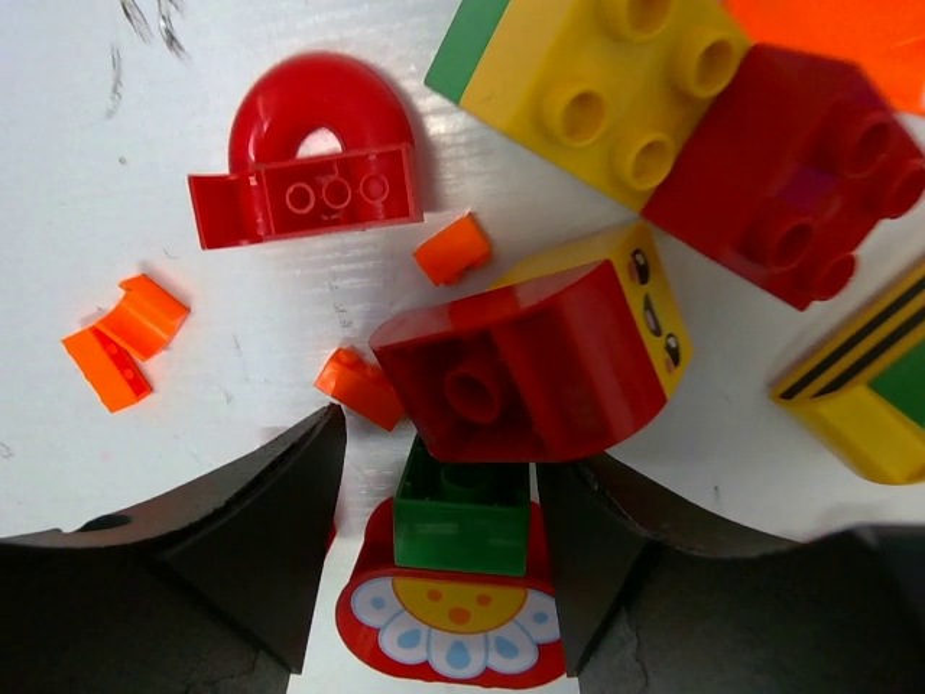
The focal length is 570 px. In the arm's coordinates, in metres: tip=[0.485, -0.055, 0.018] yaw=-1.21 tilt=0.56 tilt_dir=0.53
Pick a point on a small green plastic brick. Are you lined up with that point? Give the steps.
Small green plastic brick: pixel (460, 512)
Where the gripper would land: (438, 417)
Offset right in the image ≈ 0.008 m
Offset up in the image ≈ -0.012 m
Image right, in the arm's axes = (cos(yaw), sin(yaw)) = (cos(-1.21), sin(-1.21)) = (0.353, -0.936)
Image up, in the arm's axes = (-sin(yaw), cos(yaw)) = (0.936, 0.353)
Move = offset right * image right + offset up * image up = 0.008 * (0.353, -0.936) + (-0.012) * (0.936, 0.353) = (-0.008, -0.012) m
Goal = tip + move = (0.485, -0.055) + (-0.008, -0.012) = (0.477, -0.067) m
Distance to move = sqrt((-0.008)^2 + (-0.012)^2) = 0.014 m
Lined up (within 0.02 m)? 0.014 < 0.02, so yes
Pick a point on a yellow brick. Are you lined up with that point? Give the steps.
Yellow brick: pixel (601, 86)
Where the gripper would land: (438, 417)
Offset right in the image ≈ 0.030 m
Offset up in the image ≈ 0.075 m
Image right, in the arm's axes = (cos(yaw), sin(yaw)) = (cos(-1.21), sin(-1.21)) = (0.353, -0.936)
Image up, in the arm's axes = (-sin(yaw), cos(yaw)) = (0.936, 0.353)
Move = offset right * image right + offset up * image up = 0.030 * (0.353, -0.936) + 0.075 * (0.936, 0.353) = (0.081, -0.002) m
Goal = tip + move = (0.485, -0.055) + (0.081, -0.002) = (0.566, -0.057) m
Distance to move = sqrt(0.081^2 + (-0.002)^2) = 0.081 m
Lined up (within 0.02 m)? 0.081 >= 0.02, so no
